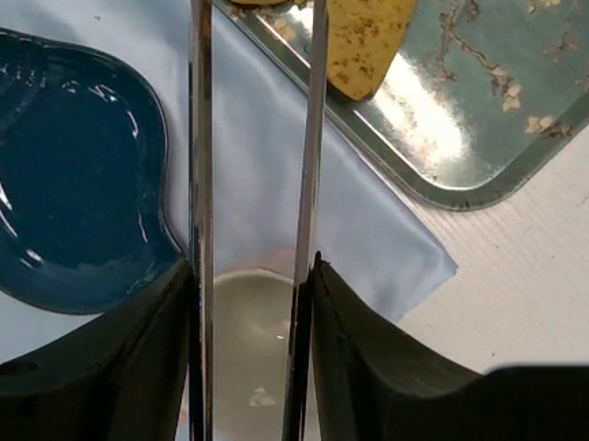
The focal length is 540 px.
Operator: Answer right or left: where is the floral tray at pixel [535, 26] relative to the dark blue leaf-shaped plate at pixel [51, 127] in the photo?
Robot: right
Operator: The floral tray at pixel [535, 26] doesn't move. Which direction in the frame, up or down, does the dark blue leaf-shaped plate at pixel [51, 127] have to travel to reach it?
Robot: up
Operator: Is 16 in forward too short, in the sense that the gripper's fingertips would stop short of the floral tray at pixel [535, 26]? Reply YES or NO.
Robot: NO.
